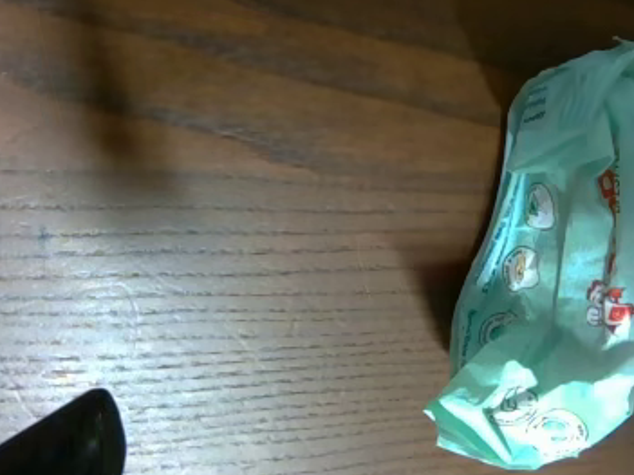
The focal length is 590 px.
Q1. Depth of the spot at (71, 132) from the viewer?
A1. About 0.133 meters

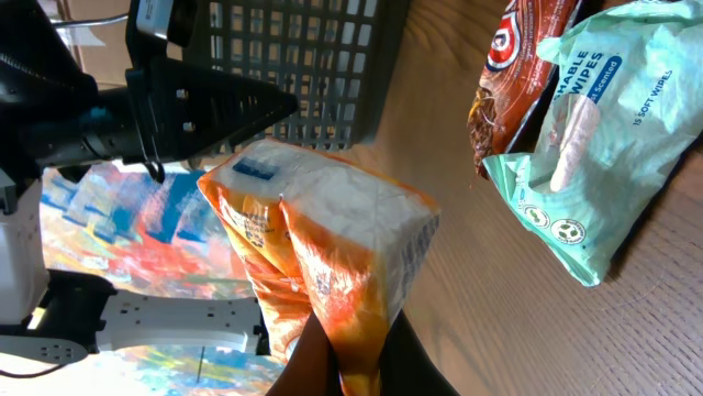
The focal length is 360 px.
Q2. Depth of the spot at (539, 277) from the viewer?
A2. About 0.219 meters

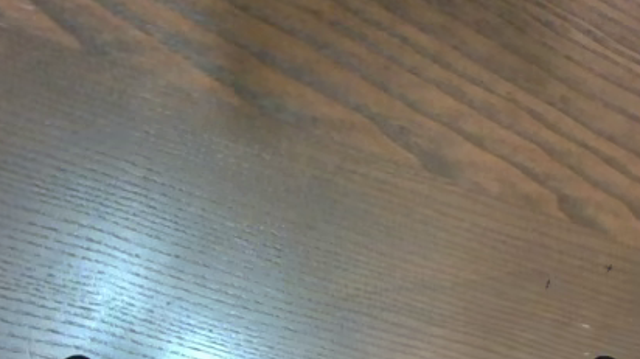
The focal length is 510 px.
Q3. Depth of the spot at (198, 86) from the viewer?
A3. About 0.229 meters

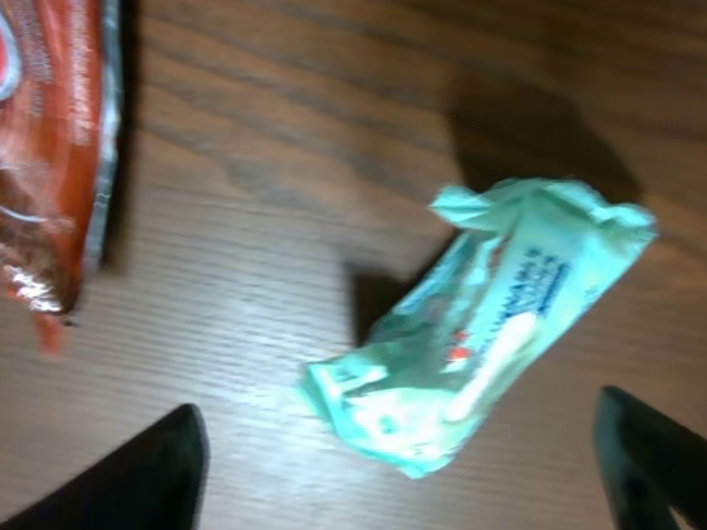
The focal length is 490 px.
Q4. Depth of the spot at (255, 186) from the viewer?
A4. About 0.173 meters

